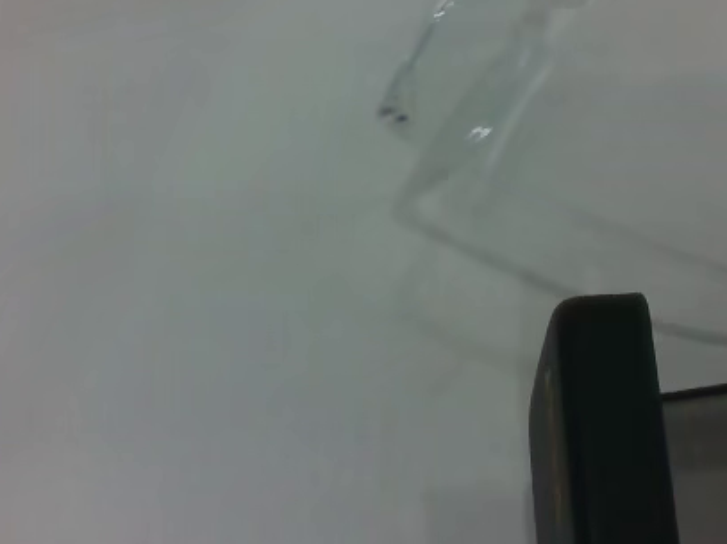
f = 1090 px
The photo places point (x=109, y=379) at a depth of thirty-eight centimetres.
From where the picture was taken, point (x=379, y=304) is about thirty-four centimetres away.
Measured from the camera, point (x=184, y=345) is thirty-seven centimetres away.
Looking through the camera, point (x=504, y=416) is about thirty-one centimetres away.
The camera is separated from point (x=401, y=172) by thirty-five centimetres.
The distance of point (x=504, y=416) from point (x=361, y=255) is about seven centimetres.
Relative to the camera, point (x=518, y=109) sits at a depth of thirty-four centimetres.
